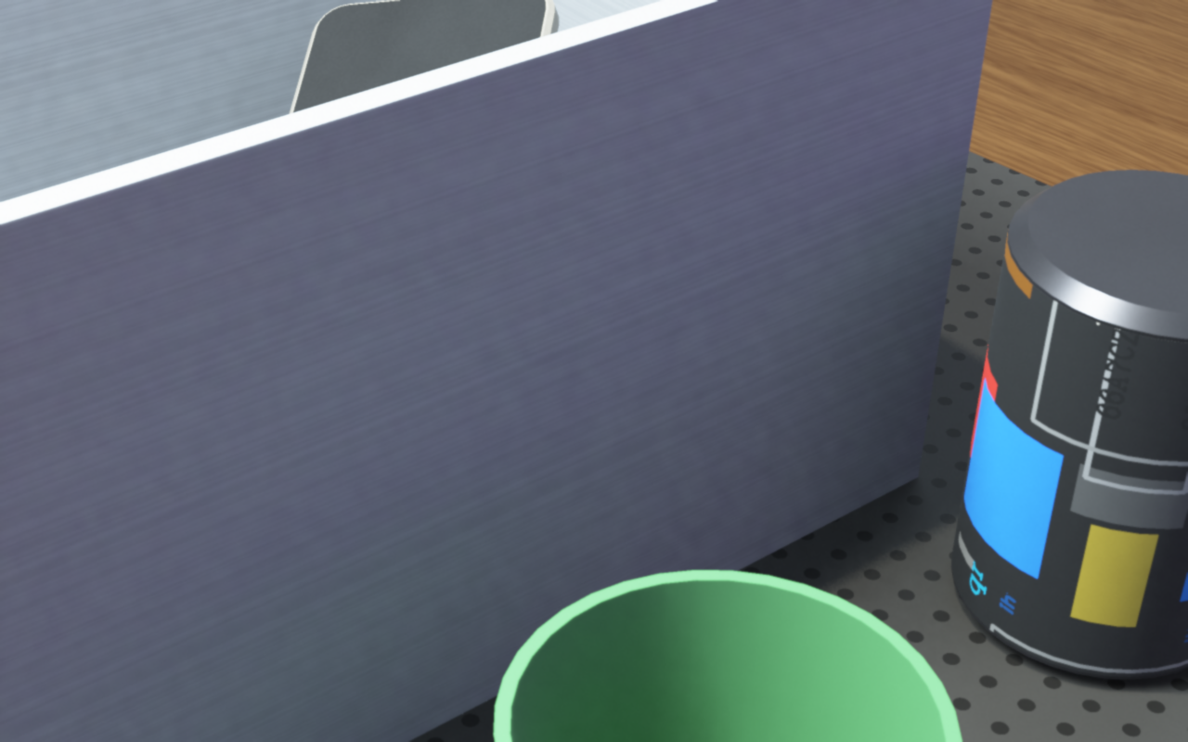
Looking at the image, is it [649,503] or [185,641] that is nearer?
[185,641]

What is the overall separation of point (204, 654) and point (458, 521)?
65 mm

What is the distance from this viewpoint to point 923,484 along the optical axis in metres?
0.551

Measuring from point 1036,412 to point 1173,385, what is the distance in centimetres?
3.5

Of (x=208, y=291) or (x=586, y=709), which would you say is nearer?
(x=208, y=291)

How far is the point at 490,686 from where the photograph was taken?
0.473 metres

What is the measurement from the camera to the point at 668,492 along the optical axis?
482 mm

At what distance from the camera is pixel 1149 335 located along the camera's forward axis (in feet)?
1.396

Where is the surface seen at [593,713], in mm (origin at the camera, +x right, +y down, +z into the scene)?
(0, 70, 396)

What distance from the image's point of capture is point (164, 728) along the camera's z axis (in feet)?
1.340

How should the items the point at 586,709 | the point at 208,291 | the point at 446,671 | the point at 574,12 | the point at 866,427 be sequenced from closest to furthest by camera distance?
the point at 208,291
the point at 586,709
the point at 446,671
the point at 866,427
the point at 574,12

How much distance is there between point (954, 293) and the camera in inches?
25.03

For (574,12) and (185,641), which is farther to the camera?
(574,12)

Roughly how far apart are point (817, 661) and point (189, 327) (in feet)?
0.469

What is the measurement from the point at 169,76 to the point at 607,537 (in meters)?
0.200

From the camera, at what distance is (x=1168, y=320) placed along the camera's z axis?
425 millimetres

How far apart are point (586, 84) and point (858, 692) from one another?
0.136 m

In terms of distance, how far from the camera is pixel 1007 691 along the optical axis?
1.584 feet

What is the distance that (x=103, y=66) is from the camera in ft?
1.798

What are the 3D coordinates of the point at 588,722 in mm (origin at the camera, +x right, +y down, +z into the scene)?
(-1, 72, 396)

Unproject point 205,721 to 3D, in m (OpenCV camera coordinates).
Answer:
(-0.084, 0.075, 0.415)

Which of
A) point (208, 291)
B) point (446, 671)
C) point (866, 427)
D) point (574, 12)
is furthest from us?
point (574, 12)

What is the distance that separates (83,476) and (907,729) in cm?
16.6
